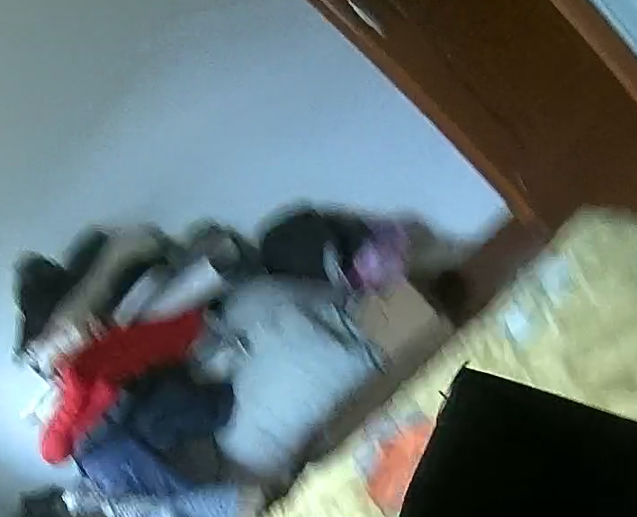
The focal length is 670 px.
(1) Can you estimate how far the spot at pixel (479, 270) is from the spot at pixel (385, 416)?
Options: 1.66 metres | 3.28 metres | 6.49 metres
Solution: 1.66 metres
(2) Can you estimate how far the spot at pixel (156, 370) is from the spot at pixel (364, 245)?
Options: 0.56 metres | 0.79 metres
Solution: 0.79 metres
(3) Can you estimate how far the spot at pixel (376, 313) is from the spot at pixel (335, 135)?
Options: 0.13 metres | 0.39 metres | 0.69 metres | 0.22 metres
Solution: 0.69 metres
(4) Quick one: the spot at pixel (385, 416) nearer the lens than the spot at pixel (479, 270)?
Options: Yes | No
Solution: Yes
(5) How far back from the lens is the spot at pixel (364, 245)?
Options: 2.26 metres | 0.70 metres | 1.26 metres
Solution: 2.26 metres
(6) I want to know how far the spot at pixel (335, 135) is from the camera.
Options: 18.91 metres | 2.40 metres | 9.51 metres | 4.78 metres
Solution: 2.40 metres
